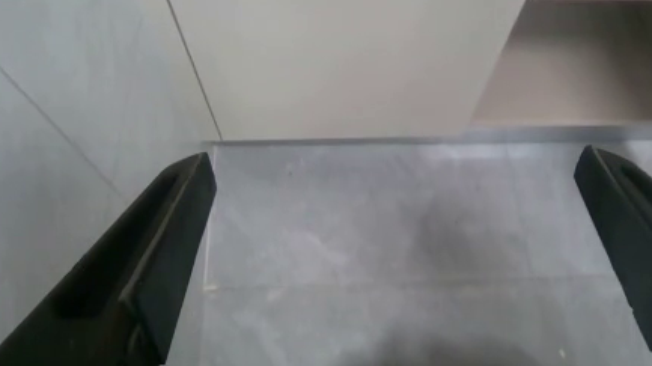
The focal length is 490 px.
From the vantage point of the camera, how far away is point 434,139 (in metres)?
0.95

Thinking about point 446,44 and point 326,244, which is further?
point 326,244

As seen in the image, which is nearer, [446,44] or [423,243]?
[446,44]

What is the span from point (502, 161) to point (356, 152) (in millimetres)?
285

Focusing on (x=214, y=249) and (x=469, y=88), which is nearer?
(x=469, y=88)

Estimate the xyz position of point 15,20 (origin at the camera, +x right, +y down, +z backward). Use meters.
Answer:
(-0.210, -0.111, -0.345)

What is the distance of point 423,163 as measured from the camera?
3.035 ft

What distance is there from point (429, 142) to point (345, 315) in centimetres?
37.1

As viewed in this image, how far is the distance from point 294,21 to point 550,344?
65.2cm

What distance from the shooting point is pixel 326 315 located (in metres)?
0.81

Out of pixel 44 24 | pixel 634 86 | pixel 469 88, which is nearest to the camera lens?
pixel 44 24

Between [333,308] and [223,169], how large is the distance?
0.32 metres

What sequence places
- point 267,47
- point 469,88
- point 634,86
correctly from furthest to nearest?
1. point 634,86
2. point 469,88
3. point 267,47

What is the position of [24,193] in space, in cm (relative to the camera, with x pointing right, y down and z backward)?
(-20.8, 0.7, -35.0)

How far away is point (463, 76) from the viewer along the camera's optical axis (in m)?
0.69

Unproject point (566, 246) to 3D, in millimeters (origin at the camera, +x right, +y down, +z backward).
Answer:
(440, 116, -856)

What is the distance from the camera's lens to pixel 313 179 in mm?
905

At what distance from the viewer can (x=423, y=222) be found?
2.875 ft

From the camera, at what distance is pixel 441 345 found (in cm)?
78.9

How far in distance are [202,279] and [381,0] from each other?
525mm

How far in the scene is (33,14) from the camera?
36.5 centimetres

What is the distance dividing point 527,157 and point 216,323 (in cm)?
65.2

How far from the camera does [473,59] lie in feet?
2.16
